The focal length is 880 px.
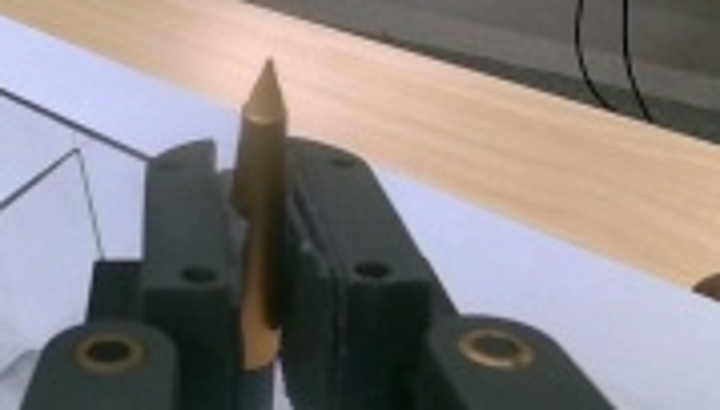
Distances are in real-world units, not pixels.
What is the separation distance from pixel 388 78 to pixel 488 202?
91 millimetres

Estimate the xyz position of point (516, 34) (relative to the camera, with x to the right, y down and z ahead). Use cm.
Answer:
(27.2, -30.9, 164.9)

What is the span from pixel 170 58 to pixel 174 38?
0.064 feet

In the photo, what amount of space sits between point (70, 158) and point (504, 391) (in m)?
0.131

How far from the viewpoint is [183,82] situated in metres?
0.402

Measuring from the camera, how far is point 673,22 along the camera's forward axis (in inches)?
64.61

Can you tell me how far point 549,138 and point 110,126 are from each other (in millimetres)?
178

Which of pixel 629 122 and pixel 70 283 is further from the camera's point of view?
pixel 629 122

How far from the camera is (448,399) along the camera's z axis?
69 mm

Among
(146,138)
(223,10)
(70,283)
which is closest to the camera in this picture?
(70,283)

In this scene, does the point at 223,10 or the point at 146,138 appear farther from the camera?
the point at 223,10

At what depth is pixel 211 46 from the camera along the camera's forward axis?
0.427 m

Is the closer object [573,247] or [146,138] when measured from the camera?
[573,247]

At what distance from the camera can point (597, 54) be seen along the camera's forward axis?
5.275ft

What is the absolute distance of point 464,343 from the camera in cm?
7.4

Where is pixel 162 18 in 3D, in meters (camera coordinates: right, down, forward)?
(-0.103, -0.098, 0.447)

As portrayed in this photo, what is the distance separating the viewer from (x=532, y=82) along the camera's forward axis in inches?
60.62

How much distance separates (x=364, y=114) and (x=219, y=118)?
2.70 inches

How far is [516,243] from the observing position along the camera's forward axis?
29.9cm

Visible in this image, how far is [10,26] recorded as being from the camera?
0.400 metres

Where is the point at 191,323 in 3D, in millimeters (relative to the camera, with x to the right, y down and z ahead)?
(-15, 10, 75)

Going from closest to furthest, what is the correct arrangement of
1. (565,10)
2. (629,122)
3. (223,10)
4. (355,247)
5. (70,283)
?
(355,247), (70,283), (629,122), (223,10), (565,10)
